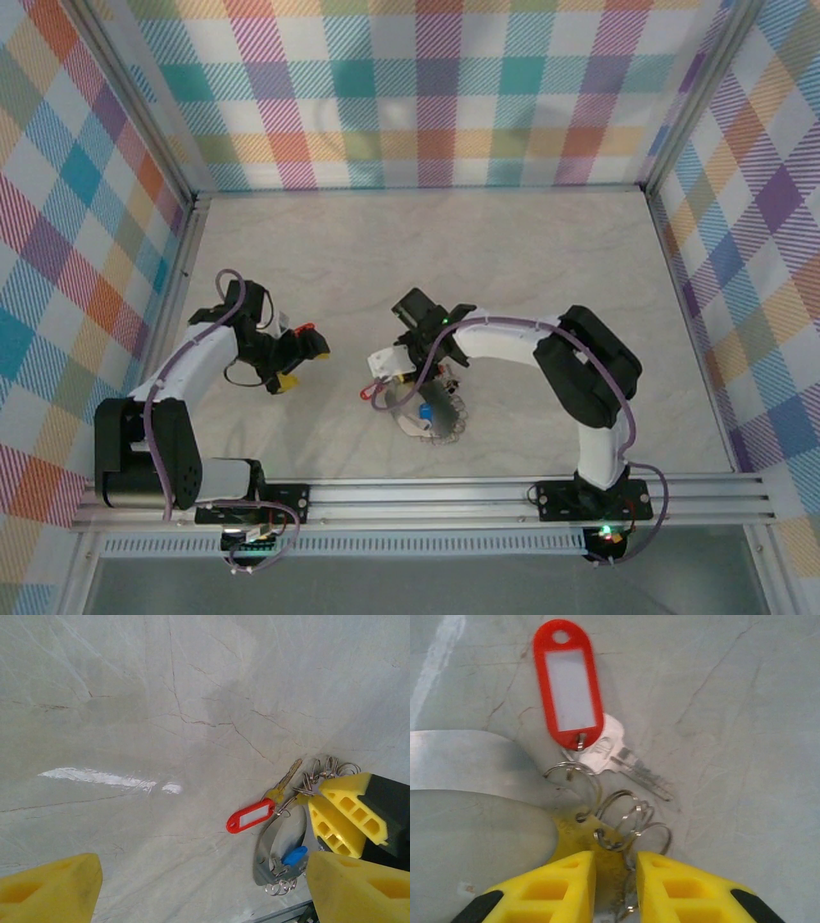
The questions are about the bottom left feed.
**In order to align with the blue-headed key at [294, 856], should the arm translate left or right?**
Right

